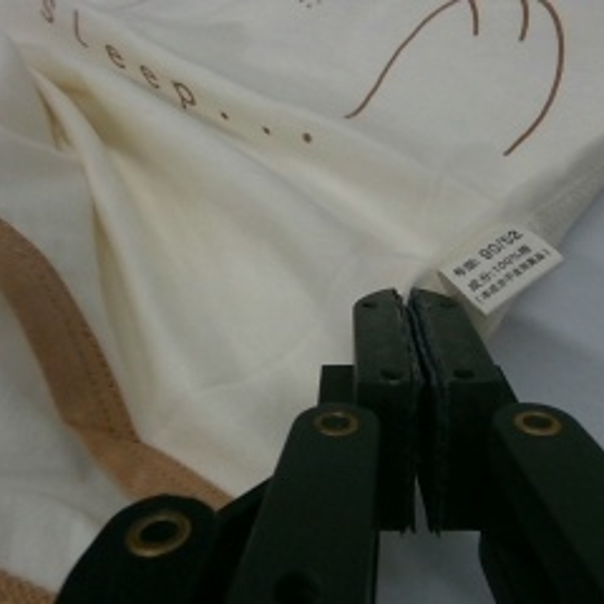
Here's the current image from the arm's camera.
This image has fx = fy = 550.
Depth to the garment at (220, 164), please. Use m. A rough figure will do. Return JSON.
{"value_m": 0.13}

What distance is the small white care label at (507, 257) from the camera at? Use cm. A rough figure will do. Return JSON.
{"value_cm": 10}

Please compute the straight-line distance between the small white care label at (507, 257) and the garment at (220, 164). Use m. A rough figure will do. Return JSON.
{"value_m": 0.07}

